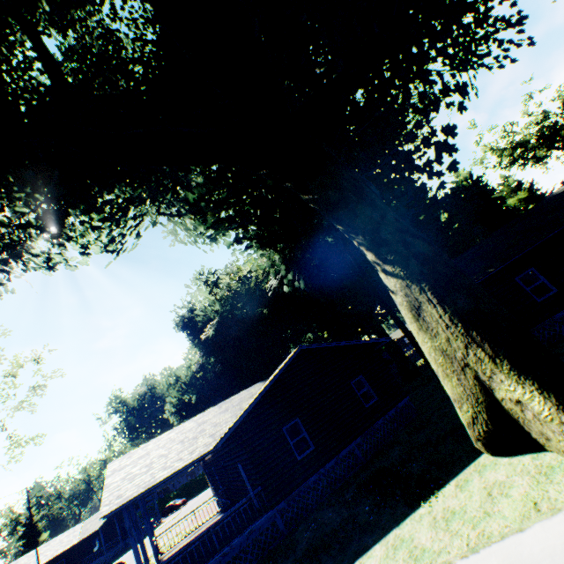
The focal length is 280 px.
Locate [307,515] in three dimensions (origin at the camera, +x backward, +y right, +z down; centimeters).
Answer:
(-1248, 111, 1031)

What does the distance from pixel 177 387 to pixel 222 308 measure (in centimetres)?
921

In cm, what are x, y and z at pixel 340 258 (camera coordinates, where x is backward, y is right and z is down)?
(-2681, 557, -222)

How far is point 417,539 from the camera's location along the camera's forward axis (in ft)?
22.9

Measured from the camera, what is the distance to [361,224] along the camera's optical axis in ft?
34.6

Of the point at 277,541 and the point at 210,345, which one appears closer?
the point at 277,541

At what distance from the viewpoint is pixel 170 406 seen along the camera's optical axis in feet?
110

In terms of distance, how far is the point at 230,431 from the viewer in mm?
12898

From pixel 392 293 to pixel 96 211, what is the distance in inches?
564

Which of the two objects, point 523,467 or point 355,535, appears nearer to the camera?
point 523,467

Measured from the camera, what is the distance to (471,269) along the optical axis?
16.9 meters

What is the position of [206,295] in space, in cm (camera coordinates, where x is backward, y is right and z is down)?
(-3156, -843, 153)

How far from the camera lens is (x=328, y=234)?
21812mm

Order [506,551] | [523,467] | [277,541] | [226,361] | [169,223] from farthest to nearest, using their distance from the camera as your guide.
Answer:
[226,361] > [169,223] > [277,541] > [523,467] > [506,551]

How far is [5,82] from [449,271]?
18095mm

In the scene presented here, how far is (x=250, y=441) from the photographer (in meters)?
13.4

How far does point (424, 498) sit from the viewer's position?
8.45m

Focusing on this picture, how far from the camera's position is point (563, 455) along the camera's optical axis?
6465mm

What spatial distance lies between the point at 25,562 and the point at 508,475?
60.2 meters

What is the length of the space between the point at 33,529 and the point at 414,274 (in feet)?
150

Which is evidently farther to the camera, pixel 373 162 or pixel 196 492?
pixel 196 492

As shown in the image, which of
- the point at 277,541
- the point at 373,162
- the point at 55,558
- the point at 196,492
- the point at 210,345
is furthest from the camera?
the point at 196,492

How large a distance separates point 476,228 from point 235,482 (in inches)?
2576
